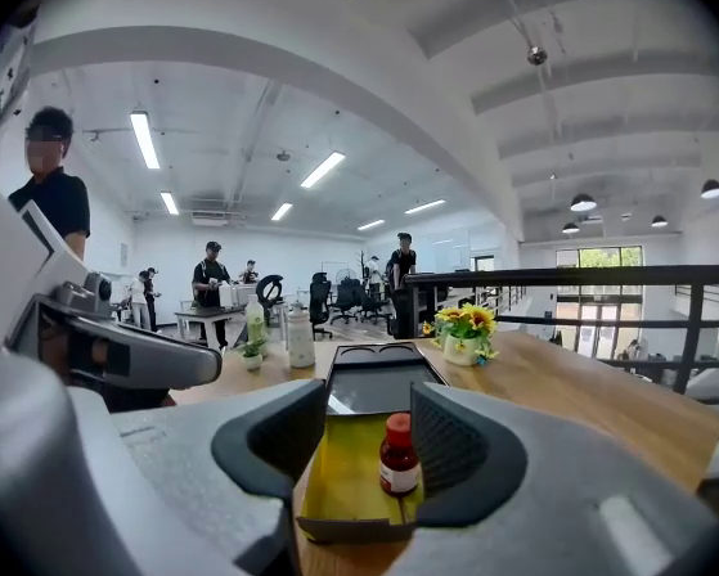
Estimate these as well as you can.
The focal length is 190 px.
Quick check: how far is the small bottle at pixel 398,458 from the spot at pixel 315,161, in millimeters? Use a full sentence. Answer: Going straight from the small bottle at pixel 398,458 to the spot at pixel 315,161 covers 4401 mm.
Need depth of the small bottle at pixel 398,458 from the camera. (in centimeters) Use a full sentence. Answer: The depth of the small bottle at pixel 398,458 is 15.2 cm.
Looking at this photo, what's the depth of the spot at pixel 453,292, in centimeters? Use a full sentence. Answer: The spot at pixel 453,292 sits 186.4 cm from the camera.
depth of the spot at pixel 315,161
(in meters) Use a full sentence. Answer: The distance between the lens and the spot at pixel 315,161 is 3.489 m.
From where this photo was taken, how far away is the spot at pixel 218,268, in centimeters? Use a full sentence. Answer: The spot at pixel 218,268 is at a depth of 247.3 cm.
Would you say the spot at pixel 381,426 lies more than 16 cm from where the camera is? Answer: yes
